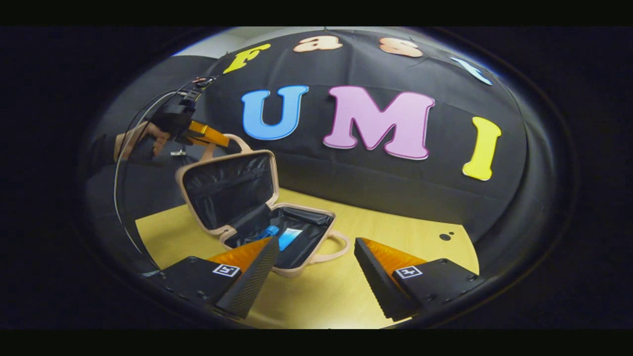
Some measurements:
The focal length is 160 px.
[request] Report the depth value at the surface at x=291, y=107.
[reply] ~55.4 cm
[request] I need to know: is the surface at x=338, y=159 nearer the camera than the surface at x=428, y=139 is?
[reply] no
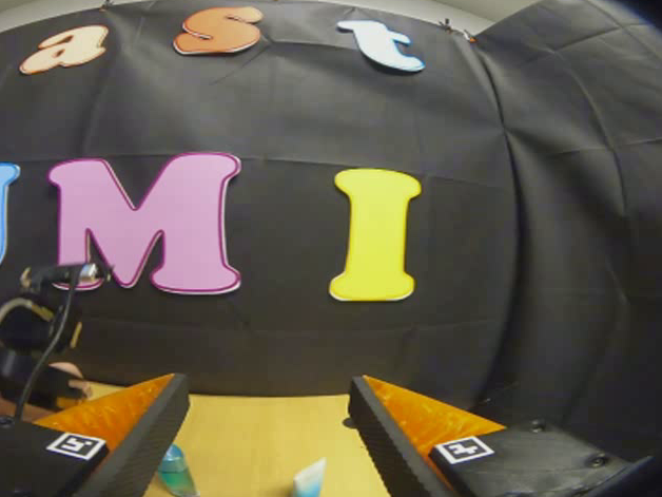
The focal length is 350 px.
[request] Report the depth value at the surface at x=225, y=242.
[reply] ~58.4 cm
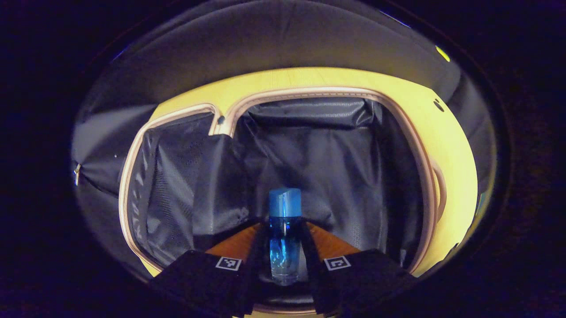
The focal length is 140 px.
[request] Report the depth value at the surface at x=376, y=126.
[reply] ~17.1 cm
